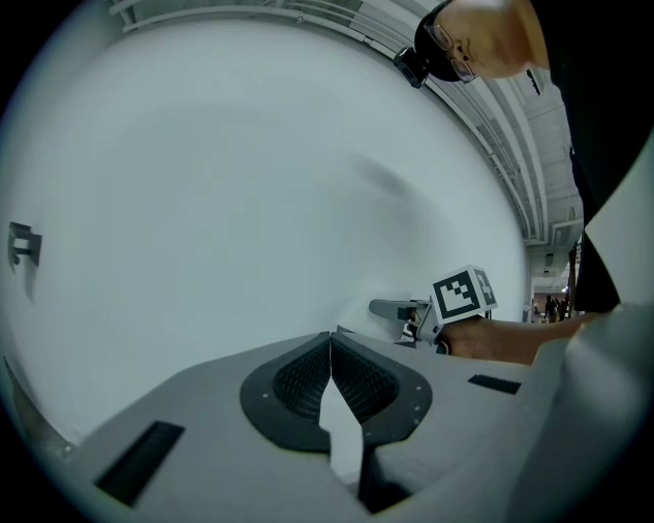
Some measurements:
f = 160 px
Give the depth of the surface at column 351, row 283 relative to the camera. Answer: 0.332 meters from the camera.
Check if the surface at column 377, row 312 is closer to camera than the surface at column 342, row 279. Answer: yep
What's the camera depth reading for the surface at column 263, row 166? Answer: I'd say 0.275 meters.
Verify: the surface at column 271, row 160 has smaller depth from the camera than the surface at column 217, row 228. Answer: nope
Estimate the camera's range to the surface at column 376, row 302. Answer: I'd estimate 0.284 meters.
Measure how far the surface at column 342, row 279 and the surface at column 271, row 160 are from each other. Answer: About 0.292 meters, straight-line.
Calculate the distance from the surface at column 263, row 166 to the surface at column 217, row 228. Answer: The distance is about 0.153 meters.
